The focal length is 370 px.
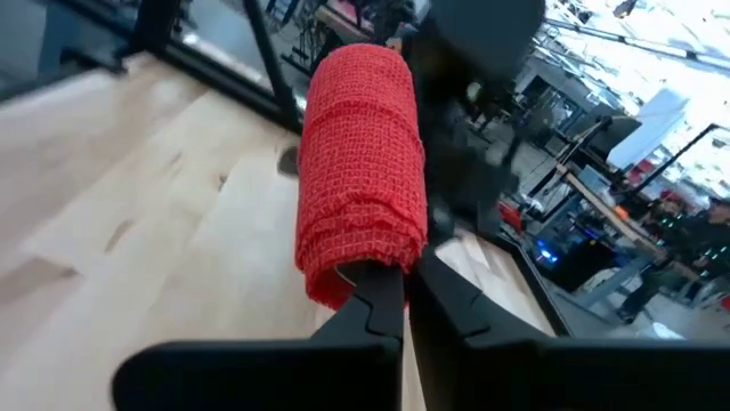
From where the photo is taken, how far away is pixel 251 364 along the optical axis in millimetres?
34

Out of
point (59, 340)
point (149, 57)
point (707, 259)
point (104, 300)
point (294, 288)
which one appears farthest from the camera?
point (707, 259)

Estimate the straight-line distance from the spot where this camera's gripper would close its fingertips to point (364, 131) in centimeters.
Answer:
4.3

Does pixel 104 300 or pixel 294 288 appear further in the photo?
pixel 294 288

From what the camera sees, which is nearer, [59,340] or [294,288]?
[59,340]

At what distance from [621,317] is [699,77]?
2.587 meters

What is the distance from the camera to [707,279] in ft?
10.210

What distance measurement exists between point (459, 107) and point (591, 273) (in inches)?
132.71

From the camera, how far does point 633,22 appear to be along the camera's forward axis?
392.0 centimetres

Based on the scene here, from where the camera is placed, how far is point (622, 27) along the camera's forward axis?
3.986 m

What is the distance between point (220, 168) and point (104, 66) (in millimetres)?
191

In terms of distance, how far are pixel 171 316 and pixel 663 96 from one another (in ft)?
15.751

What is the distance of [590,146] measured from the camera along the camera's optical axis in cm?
360.6

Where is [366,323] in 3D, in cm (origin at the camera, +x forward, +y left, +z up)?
(6.2, 0.0, -2.0)

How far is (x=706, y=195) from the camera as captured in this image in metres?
3.399

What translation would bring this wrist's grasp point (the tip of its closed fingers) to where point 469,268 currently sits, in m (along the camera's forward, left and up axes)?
(0.470, -0.154, -0.084)

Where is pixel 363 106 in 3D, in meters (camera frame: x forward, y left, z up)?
(0.123, 0.000, 0.032)

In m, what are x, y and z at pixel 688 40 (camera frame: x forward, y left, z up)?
(3.731, -3.283, 1.641)

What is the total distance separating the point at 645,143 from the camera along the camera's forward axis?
3630 mm

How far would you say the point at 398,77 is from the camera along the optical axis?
0.452ft

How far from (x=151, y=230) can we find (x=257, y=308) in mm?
108

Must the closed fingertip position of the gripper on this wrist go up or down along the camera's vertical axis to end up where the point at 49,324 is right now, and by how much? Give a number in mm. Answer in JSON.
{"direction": "down", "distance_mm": 52}

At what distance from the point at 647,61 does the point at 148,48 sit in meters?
4.940

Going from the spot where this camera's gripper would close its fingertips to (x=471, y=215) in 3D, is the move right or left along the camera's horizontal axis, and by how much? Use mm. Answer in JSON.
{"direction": "right", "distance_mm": 71}

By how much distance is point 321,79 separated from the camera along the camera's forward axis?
5.45 inches

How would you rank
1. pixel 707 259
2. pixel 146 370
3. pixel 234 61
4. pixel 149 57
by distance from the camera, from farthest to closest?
pixel 707 259
pixel 234 61
pixel 149 57
pixel 146 370
